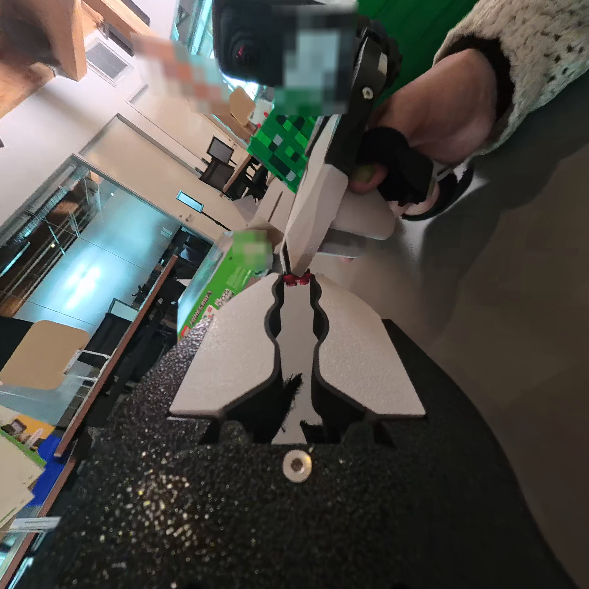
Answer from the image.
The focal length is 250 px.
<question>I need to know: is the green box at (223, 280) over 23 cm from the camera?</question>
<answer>Yep</answer>
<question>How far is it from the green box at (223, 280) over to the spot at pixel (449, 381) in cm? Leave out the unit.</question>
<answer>39.4</answer>
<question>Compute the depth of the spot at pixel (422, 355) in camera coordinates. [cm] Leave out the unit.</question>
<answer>8.0</answer>
